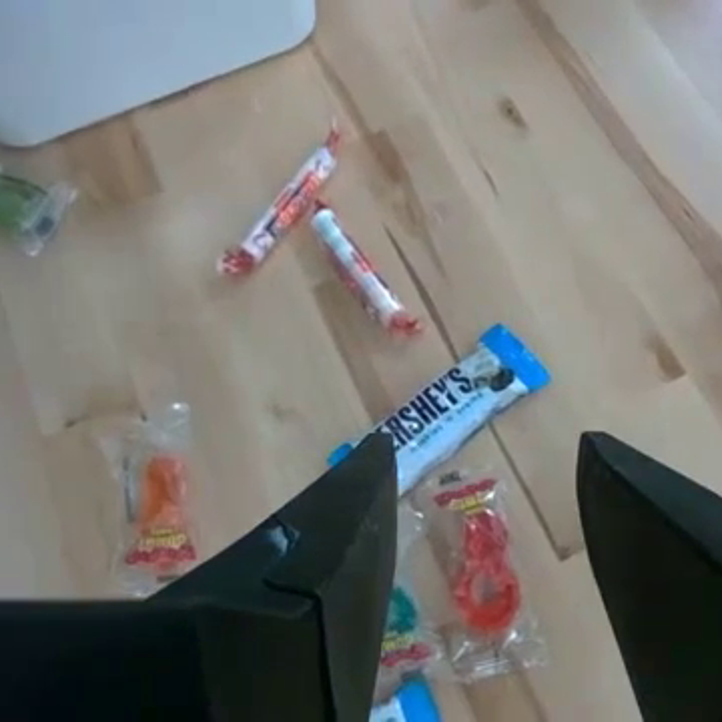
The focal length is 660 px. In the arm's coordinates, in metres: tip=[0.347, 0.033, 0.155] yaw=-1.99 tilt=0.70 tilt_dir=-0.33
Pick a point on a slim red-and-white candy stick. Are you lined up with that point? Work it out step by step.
Slim red-and-white candy stick: at (357, 273)
Going straight down, the gripper lands at: (501, 535)
Gap right in the picture ≈ -0.060 m
Gap up in the picture ≈ 0.111 m
Picture right, in the arm's axes = (cos(yaw), sin(yaw)) = (cos(-1.99), sin(-1.99)) = (-0.407, -0.913)
Picture up, in the arm's axes = (-sin(yaw), cos(yaw)) = (0.913, -0.407)
Move = gap right * picture right + gap up * picture up = -0.060 * (-0.407, -0.913) + 0.111 * (0.913, -0.407) = (0.126, 0.010) m
Target = tip + move = (0.347, 0.033) + (0.126, 0.010) = (0.473, 0.043) m
Distance to move = sqrt(0.126^2 + 0.010^2) = 0.126 m
Lined up (within 0.02 m)? 0.126 >= 0.02, so no
